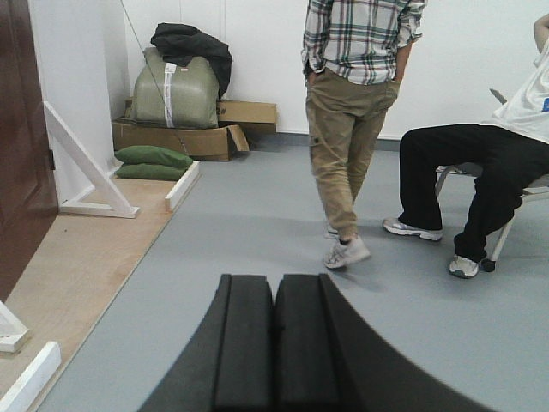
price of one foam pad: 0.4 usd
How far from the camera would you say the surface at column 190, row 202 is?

245 centimeters

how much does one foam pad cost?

0.4 usd

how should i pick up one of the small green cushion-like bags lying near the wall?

grip it gently around the middle and lift it straight up, since it looks soft and could sag.

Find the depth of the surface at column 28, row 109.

183 centimeters

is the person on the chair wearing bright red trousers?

no, the trousers on the seated person are black.

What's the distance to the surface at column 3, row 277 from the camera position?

152 centimeters

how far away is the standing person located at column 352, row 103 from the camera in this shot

177 centimeters

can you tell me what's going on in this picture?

it's an indoor room with a grey floor where one person stands and another sits on a chair, with cardboard boxes and a big green bundle by the white wall and a dark gripper in the foreground.

